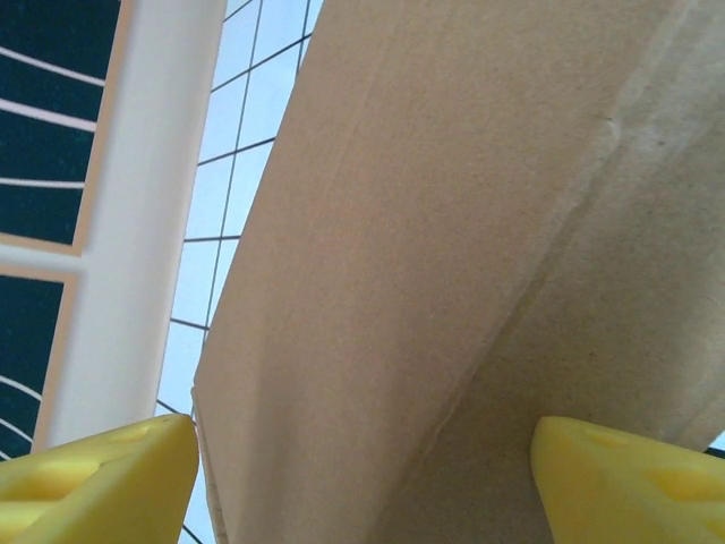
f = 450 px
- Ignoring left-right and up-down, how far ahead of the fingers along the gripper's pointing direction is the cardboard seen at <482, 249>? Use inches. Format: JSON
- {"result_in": 0.9}
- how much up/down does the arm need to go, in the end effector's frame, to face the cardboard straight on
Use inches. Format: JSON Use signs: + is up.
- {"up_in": 1.3}
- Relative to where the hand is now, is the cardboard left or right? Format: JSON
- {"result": "right"}
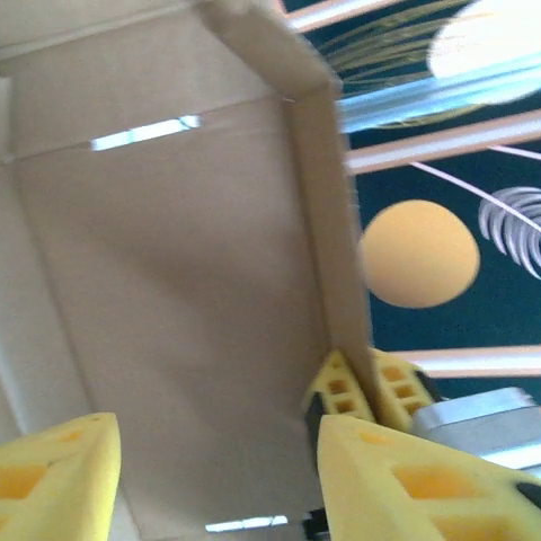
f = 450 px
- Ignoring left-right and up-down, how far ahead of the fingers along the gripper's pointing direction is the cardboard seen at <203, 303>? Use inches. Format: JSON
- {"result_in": 6.6}
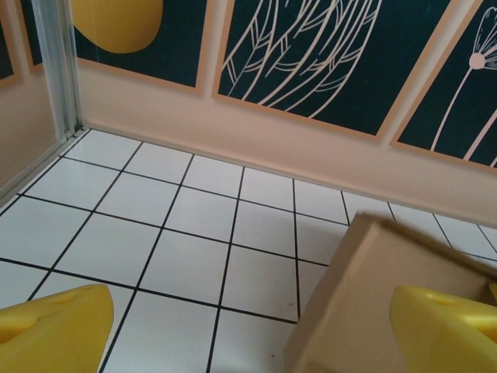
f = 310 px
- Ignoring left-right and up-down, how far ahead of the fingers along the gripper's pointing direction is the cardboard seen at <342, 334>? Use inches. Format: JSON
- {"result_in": 4.4}
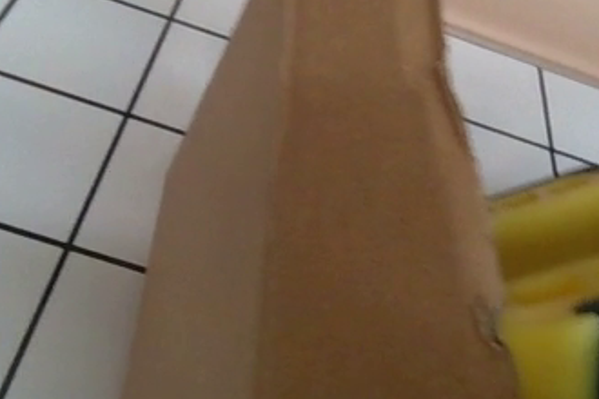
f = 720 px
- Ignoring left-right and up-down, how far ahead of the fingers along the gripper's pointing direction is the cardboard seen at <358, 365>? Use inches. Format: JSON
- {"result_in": 0.8}
